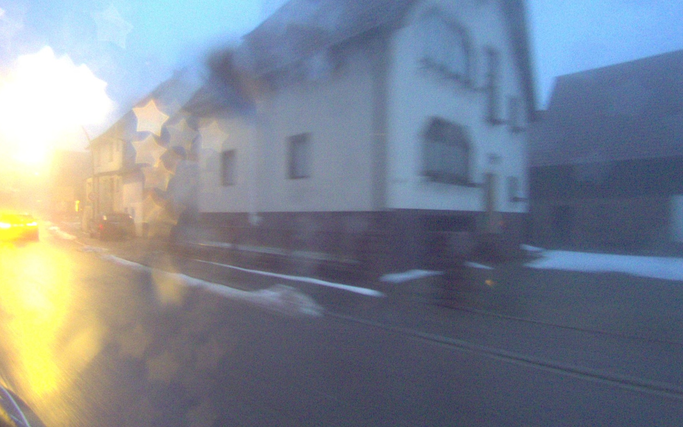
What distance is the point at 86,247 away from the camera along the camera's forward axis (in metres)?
17.9

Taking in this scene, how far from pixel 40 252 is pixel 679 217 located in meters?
25.3

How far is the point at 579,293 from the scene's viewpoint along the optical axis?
779 centimetres

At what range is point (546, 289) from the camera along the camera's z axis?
26.7 feet

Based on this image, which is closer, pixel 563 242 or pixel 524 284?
pixel 524 284

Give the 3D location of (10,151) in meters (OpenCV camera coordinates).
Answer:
(-2.04, -0.37, 2.34)

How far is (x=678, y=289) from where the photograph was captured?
7.83 meters

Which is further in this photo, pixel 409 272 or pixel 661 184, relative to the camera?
pixel 661 184

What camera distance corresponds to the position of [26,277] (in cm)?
981

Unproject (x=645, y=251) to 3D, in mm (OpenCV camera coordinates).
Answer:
(11898, 1464, 15706)

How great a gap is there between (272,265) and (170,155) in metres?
11.8

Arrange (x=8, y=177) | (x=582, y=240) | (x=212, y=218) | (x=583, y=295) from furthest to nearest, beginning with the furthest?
(x=582, y=240) > (x=212, y=218) > (x=583, y=295) > (x=8, y=177)

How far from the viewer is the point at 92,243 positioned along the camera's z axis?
1956cm

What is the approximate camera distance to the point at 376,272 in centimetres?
728

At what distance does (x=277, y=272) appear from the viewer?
9231 millimetres

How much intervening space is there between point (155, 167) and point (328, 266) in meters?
15.6

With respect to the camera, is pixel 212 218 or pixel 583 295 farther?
pixel 212 218

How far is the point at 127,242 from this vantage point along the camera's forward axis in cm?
1995

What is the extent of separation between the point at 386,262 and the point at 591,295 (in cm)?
386

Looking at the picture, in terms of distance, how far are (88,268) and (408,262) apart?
31.3 ft

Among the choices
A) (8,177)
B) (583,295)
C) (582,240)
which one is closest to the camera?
(8,177)

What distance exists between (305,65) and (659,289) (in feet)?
31.3

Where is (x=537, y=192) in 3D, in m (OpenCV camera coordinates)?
(9.07, -0.96, 18.42)
